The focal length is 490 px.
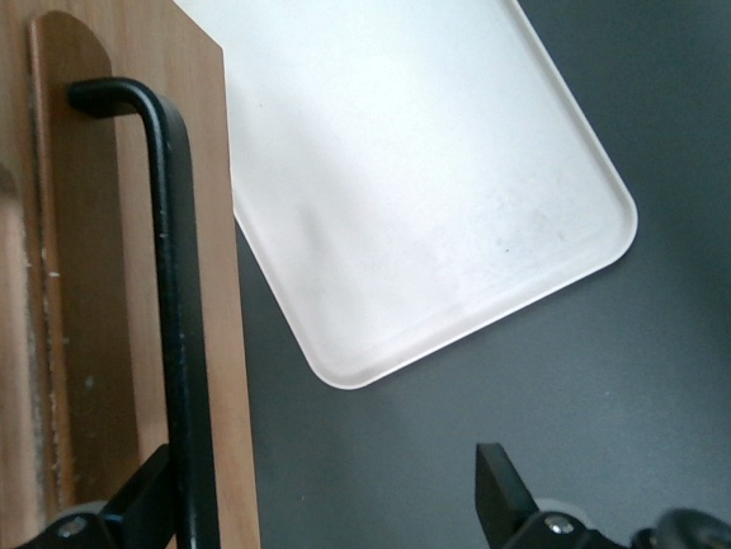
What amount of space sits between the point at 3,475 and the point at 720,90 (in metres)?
0.457

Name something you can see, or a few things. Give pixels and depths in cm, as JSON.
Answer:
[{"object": "tray", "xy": [428, 170], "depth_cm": 39.5}, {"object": "handle", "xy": [180, 361], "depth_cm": 12.9}]

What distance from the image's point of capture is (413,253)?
398mm

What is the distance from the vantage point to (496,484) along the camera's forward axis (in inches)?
4.45

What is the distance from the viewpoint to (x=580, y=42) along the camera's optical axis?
0.374 m

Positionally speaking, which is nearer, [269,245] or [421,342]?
[421,342]

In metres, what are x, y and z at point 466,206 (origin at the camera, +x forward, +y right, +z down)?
(0.389, 0.079, -0.054)

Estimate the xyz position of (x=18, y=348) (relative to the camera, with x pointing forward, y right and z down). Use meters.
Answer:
(0.129, -0.094, 0.020)

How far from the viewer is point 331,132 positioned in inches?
16.19

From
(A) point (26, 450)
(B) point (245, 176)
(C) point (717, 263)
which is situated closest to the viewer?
(A) point (26, 450)

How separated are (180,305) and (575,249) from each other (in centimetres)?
32.2

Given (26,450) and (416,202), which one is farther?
(416,202)

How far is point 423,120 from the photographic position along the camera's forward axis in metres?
0.396

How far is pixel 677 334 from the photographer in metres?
0.359

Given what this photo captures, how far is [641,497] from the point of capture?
0.364 meters

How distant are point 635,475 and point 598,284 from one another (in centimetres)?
14.7

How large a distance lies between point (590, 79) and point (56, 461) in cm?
40.3

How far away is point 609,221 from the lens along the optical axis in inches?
14.50
